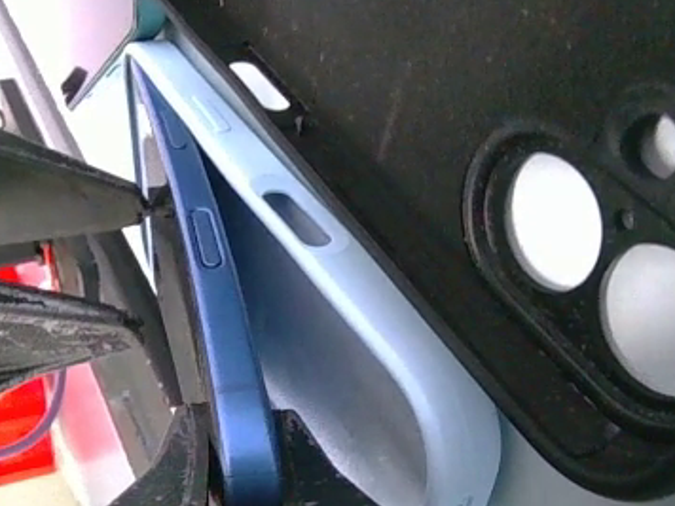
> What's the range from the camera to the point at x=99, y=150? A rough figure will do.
approximately 30 cm
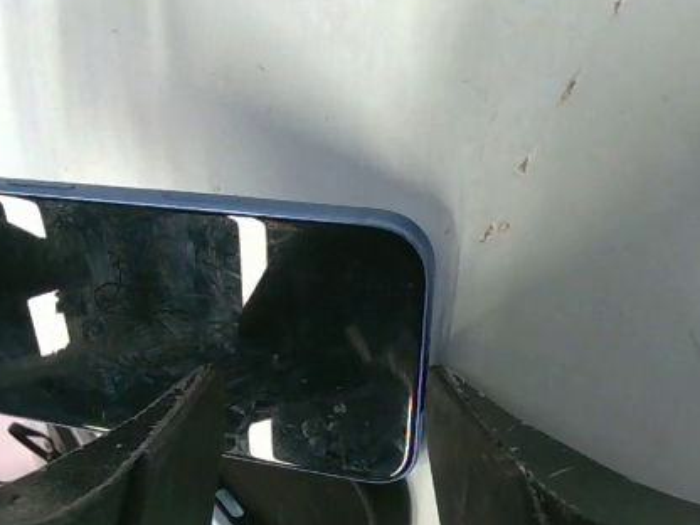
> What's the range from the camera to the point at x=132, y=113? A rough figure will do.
approximately 27 cm
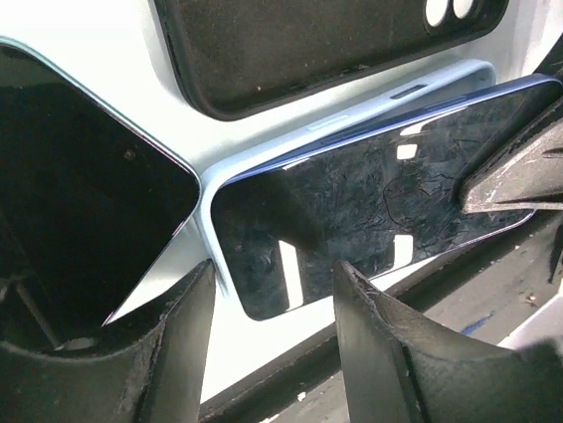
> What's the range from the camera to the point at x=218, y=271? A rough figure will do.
approximately 15 cm
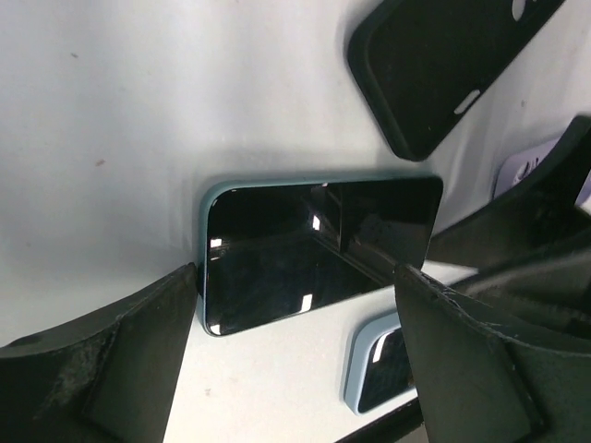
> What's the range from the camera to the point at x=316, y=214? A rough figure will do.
approximately 17 cm
